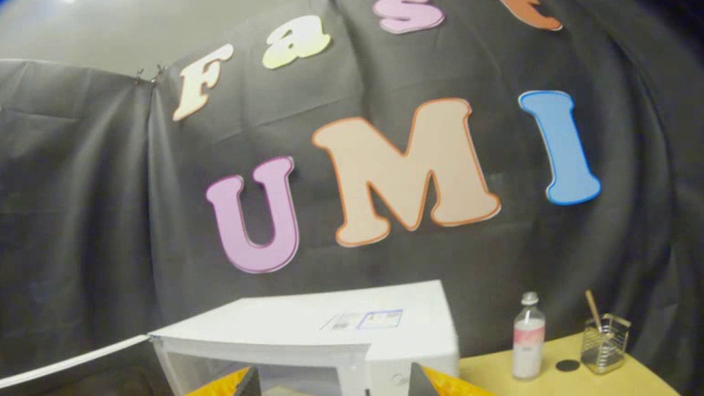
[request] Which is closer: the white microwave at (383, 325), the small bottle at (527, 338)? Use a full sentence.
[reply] Of the small bottle at (527, 338) and the white microwave at (383, 325), the one nearer the lens is the white microwave.
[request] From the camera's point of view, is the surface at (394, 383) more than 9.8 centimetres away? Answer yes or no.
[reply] Yes.
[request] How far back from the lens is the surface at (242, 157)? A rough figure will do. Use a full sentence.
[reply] The camera sees the surface at (242, 157) at a depth of 77 centimetres.
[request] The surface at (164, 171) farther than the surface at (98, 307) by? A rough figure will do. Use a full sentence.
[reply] How much farther the surface at (164, 171) is than the surface at (98, 307) from the camera: 31 centimetres.
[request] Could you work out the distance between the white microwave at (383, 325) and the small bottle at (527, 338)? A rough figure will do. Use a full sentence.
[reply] The Euclidean distance from the white microwave at (383, 325) to the small bottle at (527, 338) measures 32 centimetres.
